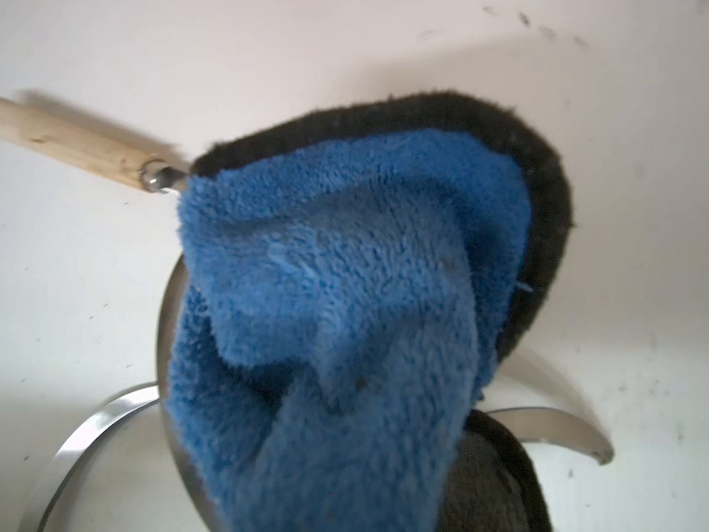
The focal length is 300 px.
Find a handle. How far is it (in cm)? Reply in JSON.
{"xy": [25, 126], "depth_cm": 18.9}
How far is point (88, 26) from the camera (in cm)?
21.1
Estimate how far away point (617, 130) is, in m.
0.155
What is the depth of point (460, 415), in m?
0.060
